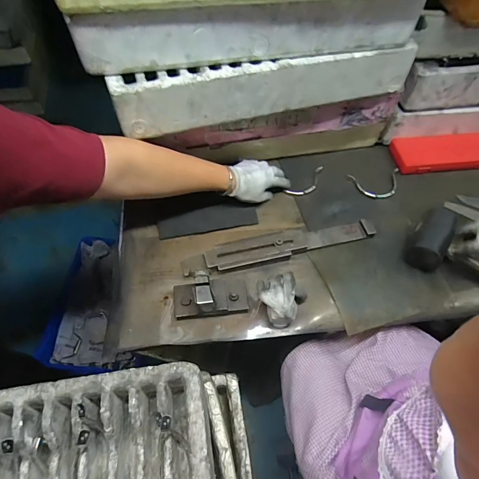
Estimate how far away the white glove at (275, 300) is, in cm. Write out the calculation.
Endpoints: (279, 274), (279, 329)
Physical size ≈ 9.8 cm
Size in pixels = 329 - 274 = 55 px
Focal length ≈ 340 px
Depth = focal length * physical size / size in pixels = 340 * 9.8 / 55 = 60.6 cm
